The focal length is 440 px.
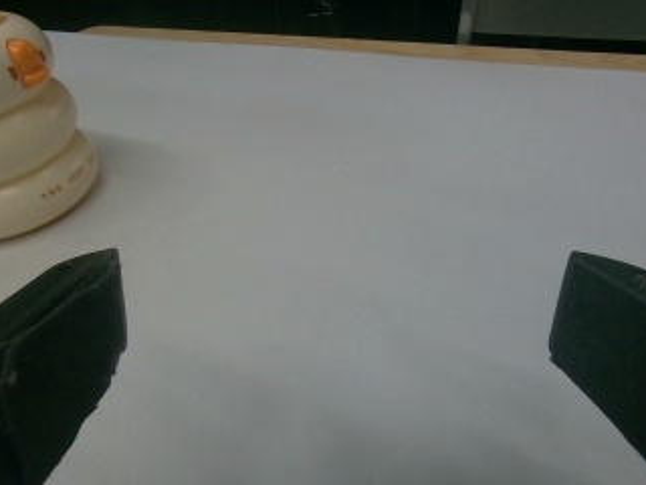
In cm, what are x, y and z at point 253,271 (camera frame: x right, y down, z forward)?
(-3.3, 1.4, 20.7)

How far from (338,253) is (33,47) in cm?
17.9

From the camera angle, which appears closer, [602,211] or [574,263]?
[574,263]

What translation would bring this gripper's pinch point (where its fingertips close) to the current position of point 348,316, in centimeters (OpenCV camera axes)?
(1.0, 2.2, 7.3)

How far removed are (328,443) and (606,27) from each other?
1791mm

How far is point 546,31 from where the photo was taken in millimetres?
1560

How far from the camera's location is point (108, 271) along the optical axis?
0.249 feet

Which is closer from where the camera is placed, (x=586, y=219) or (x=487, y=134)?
(x=586, y=219)

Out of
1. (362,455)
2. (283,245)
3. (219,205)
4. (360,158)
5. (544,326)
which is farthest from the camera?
(360,158)

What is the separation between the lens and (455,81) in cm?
35.5

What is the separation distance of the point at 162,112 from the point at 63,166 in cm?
13.3

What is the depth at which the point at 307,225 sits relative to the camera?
231mm

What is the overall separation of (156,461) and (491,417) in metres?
0.114

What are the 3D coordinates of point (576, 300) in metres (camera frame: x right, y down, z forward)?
(0.049, 0.011, 0.088)

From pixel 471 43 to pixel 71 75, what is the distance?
1567 millimetres

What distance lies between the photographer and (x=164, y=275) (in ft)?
0.683

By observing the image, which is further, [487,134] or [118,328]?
[487,134]

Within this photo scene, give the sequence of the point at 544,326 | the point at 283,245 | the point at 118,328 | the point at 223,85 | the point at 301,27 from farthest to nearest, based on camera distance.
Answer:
the point at 301,27, the point at 223,85, the point at 283,245, the point at 544,326, the point at 118,328

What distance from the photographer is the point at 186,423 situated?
0.500 feet

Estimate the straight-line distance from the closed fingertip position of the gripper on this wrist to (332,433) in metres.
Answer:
0.066

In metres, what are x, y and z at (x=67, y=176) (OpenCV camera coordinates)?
(-0.143, -0.037, 0.235)

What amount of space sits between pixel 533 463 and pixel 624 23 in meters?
1.759

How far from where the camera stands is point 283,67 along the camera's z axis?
402mm

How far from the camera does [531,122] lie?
0.982 feet

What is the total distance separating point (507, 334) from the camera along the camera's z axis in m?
0.175

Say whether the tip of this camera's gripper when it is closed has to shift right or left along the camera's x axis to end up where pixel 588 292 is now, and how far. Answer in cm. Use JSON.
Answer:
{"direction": "right", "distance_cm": 4.9}

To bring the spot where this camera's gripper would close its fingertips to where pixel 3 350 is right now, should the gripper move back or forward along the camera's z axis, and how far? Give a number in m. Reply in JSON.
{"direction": "back", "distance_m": 0.059}
